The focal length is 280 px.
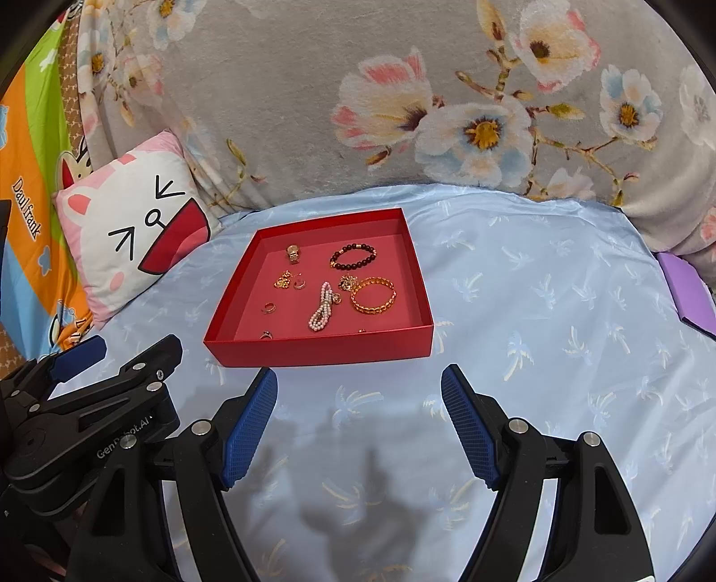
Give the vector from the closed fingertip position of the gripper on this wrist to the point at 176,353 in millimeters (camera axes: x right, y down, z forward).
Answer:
(-106, -7, 2)

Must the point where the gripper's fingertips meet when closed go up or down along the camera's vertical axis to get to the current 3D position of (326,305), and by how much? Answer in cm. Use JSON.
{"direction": "up", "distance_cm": 3.1}

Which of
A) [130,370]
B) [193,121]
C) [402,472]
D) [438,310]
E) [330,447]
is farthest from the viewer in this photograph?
[193,121]

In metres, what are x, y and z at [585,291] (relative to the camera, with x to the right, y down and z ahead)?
(0.315, -0.014, 0.294)

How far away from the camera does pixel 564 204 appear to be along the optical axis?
0.42 metres

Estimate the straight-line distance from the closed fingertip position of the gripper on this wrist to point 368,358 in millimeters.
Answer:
148

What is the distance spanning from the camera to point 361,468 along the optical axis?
7.94 inches

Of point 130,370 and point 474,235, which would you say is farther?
point 474,235

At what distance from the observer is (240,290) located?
359 mm

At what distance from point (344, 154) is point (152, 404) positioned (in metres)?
0.50

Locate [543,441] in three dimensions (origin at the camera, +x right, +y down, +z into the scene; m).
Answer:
(0.055, 0.042, 0.062)

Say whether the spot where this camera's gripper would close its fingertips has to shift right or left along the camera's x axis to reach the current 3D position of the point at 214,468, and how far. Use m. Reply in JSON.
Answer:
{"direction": "left", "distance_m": 0.041}

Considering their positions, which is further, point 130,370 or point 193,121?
point 193,121

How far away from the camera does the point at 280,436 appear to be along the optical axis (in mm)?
230

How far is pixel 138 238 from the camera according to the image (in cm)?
40.6

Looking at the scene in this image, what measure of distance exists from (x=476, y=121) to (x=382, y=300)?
0.34 metres

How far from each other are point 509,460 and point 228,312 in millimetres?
337

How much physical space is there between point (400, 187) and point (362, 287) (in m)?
0.24

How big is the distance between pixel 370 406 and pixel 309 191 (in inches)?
18.05

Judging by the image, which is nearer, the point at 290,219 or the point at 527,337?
the point at 527,337

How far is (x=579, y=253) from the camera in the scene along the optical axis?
0.32m

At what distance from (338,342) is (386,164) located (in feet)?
1.22

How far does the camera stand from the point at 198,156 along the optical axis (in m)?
0.50

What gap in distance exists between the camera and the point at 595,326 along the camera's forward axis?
0.26 metres

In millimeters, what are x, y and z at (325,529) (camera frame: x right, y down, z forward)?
(-27, 180, 163)

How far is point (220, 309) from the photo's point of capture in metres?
0.31

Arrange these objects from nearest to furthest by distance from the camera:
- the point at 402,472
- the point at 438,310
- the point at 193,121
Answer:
the point at 402,472 → the point at 438,310 → the point at 193,121
